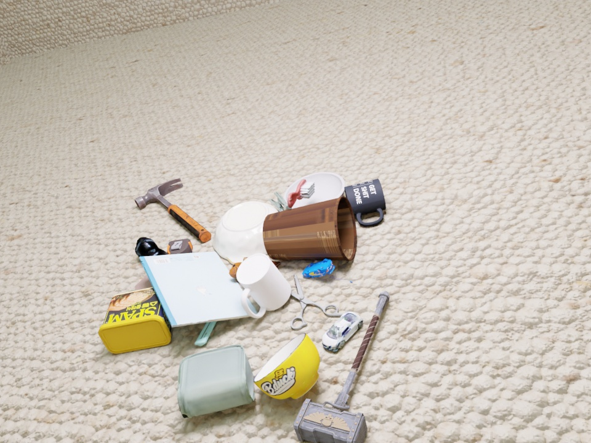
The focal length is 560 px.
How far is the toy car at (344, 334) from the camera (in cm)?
100.9
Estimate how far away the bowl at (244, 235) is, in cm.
131.3
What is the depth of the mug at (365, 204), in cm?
125.2
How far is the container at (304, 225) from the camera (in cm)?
118.2
